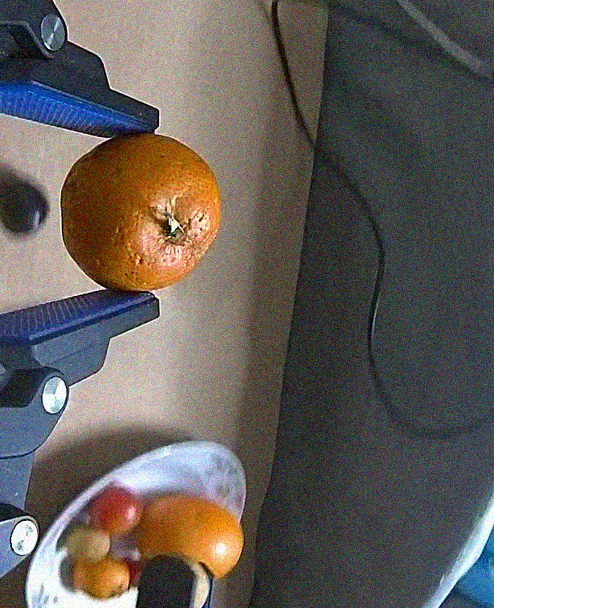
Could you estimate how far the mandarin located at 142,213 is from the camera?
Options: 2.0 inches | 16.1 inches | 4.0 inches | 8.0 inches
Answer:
4.0 inches
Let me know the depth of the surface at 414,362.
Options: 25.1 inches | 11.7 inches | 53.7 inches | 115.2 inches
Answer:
11.7 inches
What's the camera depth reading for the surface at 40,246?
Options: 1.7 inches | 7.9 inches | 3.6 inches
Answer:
7.9 inches
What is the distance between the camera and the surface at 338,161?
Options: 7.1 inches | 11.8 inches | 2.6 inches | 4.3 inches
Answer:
11.8 inches
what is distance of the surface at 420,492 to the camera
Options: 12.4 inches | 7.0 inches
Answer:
12.4 inches
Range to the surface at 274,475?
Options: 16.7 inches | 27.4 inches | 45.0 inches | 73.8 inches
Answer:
16.7 inches
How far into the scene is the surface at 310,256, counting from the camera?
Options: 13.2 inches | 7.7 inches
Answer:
13.2 inches
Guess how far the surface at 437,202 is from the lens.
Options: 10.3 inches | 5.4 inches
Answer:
10.3 inches
